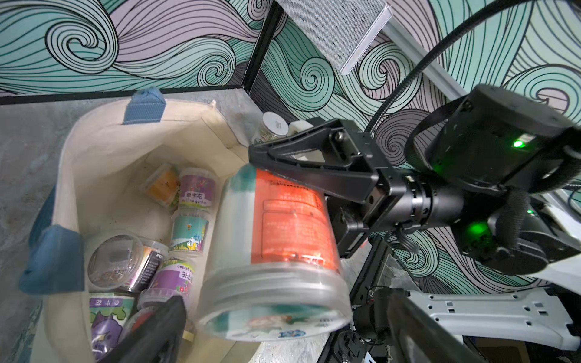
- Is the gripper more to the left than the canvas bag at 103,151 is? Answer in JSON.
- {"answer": false}
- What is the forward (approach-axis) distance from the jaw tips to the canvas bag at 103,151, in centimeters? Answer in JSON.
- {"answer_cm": 13.6}
